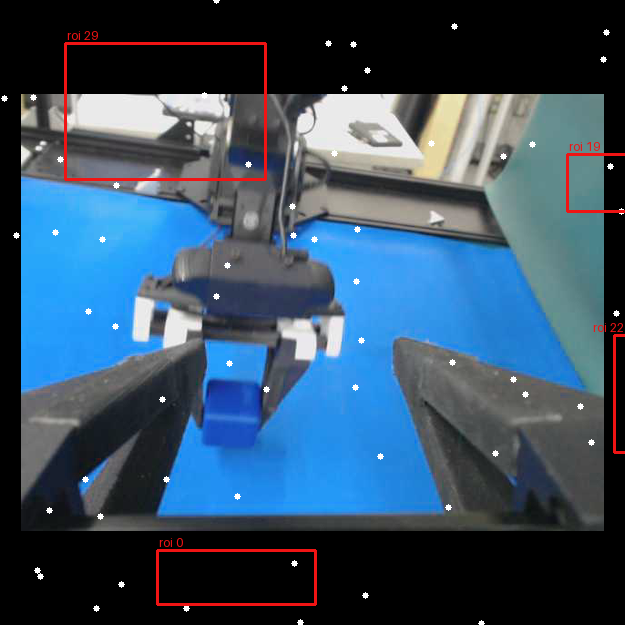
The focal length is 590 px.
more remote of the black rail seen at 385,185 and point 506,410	the black rail seen at 385,185
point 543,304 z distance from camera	69.7 centimetres
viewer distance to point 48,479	7.9 centimetres
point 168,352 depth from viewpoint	13.5 centimetres
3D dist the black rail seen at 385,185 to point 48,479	85.0 centimetres
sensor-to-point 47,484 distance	7.9 centimetres
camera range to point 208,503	41.9 centimetres
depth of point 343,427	50.5 centimetres
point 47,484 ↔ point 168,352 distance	5.8 centimetres
